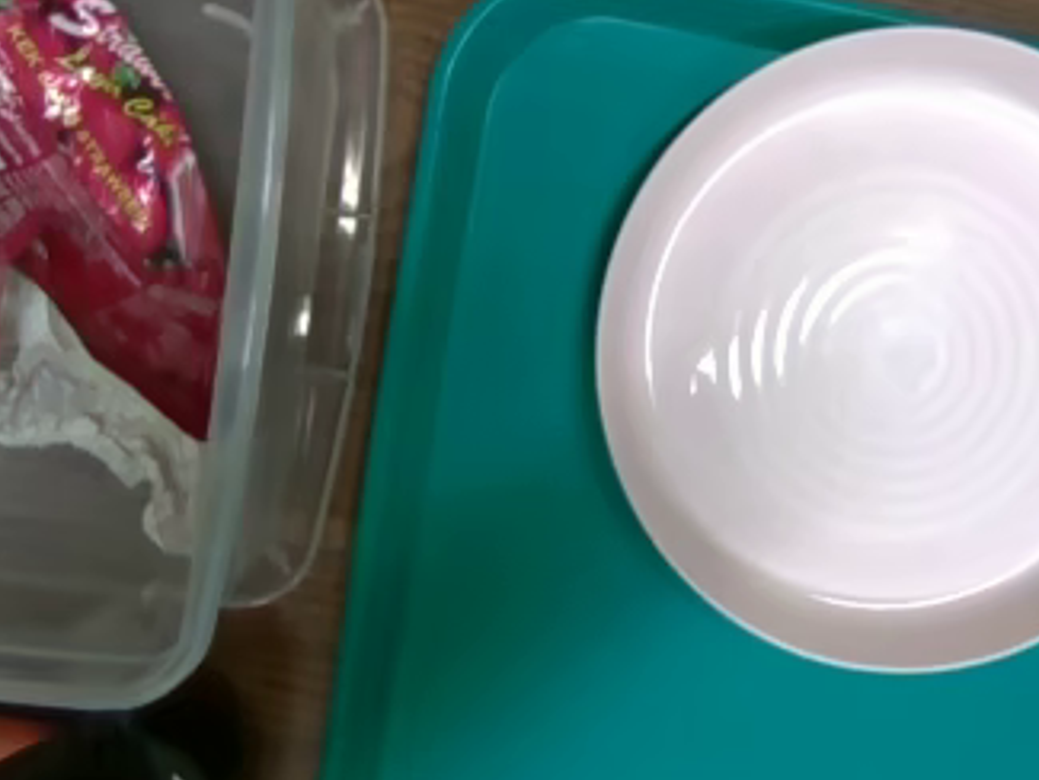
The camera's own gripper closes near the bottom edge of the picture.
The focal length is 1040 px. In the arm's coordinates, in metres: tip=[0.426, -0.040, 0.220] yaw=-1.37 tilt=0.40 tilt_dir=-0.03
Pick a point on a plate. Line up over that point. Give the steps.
Plate: at (912, 324)
Going straight down, the gripper lands at: (583, 463)
Offset right in the image ≈ 0.100 m
Offset up in the image ≈ 0.043 m
Image right, in the arm's axes = (cos(yaw), sin(yaw)) = (cos(-1.37), sin(-1.37)) = (0.199, -0.980)
Image up, in the arm's axes = (-sin(yaw), cos(yaw)) = (0.980, 0.199)
Move = offset right × image right + offset up × image up = 0.100 × (0.199, -0.980) + 0.043 × (0.980, 0.199) = (0.062, -0.089) m
New position = tip + move = (0.426, -0.040) + (0.062, -0.089) = (0.488, -0.129) m
Length of the move = √(0.062² + (-0.089)²) = 0.108 m
Lined up to begin with (within 0.02 m)? 0.108 ≥ 0.02, so no
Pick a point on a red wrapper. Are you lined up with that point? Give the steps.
Red wrapper: at (17, 75)
Going straight down, the gripper lands at: (583, 463)
Offset right in the image ≈ -0.149 m
Offset up in the image ≈ 0.107 m
Image right, in the arm's axes = (cos(yaw), sin(yaw)) = (cos(-1.37), sin(-1.37)) = (0.199, -0.980)
Image up, in the arm's axes = (-sin(yaw), cos(yaw)) = (0.980, 0.199)
Move = offset right × image right + offset up × image up = -0.149 × (0.199, -0.980) + 0.107 × (0.980, 0.199) = (0.075, 0.167) m
New position = tip + move = (0.426, -0.040) + (0.075, 0.167) = (0.501, 0.127) m
Length of the move = √(0.075² + 0.167²) = 0.183 m
Lined up (within 0.02 m)? 0.183 ≥ 0.02, so no
